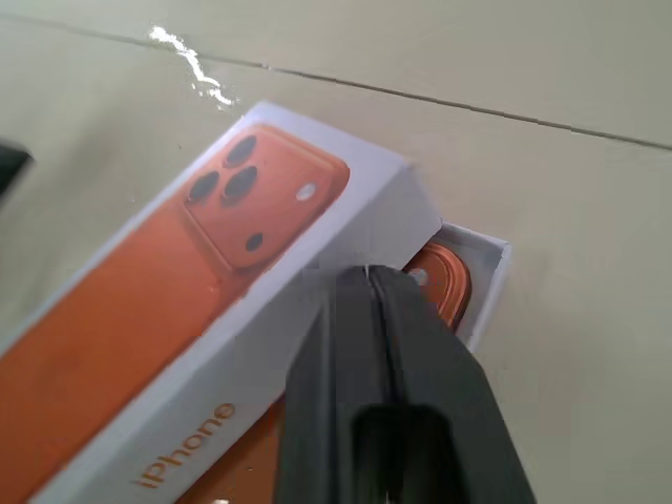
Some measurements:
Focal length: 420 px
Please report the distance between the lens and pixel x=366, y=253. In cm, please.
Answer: Roughly 10.6cm.
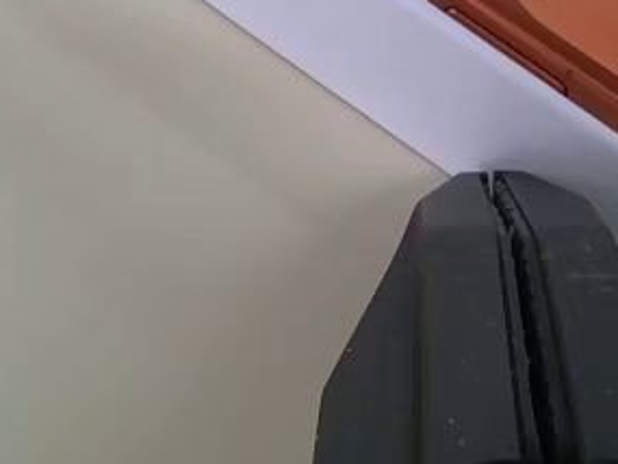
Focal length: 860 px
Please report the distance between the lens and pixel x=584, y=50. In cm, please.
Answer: Roughly 9.3cm.
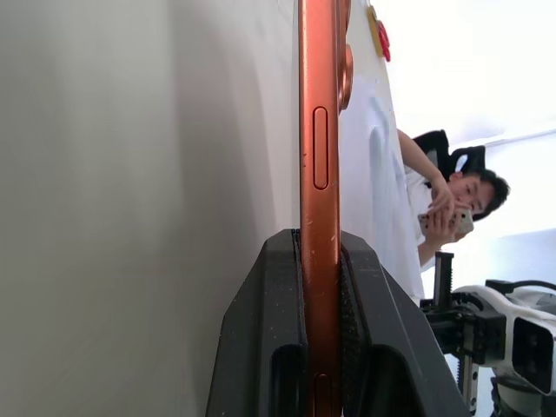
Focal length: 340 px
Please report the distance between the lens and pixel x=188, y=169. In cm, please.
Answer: Roughly 11.6cm.
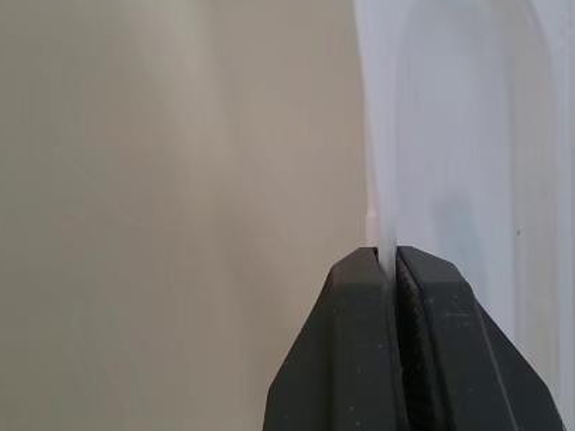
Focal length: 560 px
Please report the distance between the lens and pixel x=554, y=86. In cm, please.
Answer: Roughly 15.4cm.
